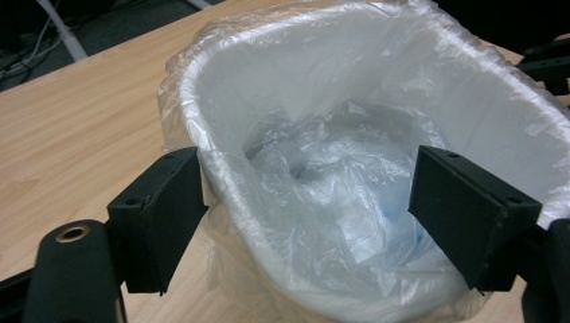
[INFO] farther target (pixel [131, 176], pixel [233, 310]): Pixel [131, 176]
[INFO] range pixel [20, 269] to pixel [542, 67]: 495mm
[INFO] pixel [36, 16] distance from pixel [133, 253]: 2246mm
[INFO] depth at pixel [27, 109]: 354mm
